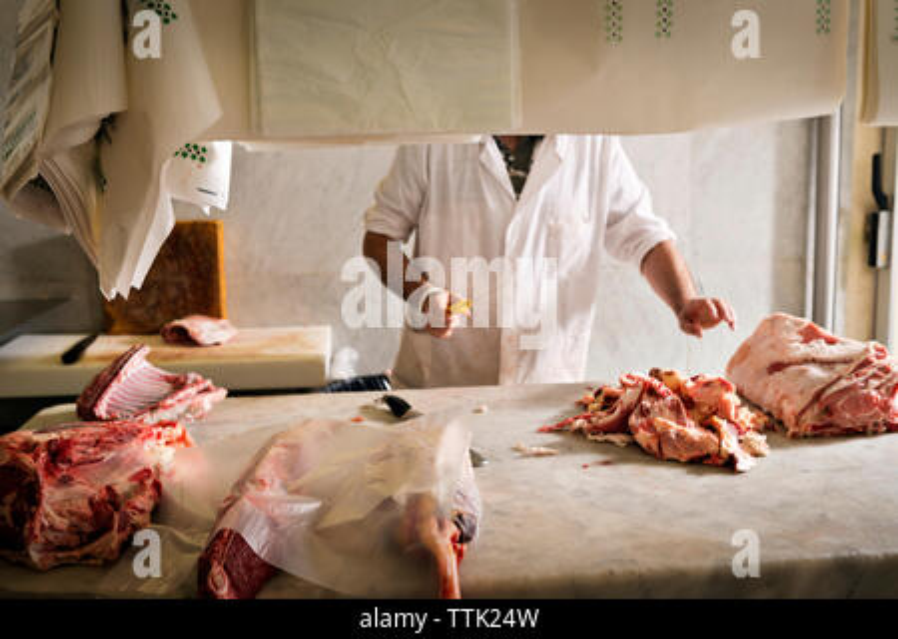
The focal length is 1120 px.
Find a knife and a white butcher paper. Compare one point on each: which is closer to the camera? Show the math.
Knife: pixel (410, 414), depth: about 207.9 cm
White butcher paper: pixel (328, 500), depth: about 157.1 cm
Comparison: 157.1 < 207.9
Closer: white butcher paper
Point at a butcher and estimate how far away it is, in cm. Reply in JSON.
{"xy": [523, 252], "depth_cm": 257.4}
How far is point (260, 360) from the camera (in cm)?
270.4
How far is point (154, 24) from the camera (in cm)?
135.7
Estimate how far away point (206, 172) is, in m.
1.525
